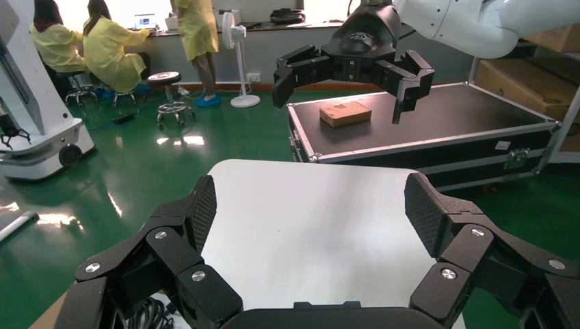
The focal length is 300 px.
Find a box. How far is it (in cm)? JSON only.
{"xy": [341, 114], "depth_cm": 161.9}
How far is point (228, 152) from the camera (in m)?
2.536
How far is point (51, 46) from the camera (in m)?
3.285
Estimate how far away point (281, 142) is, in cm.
271.1
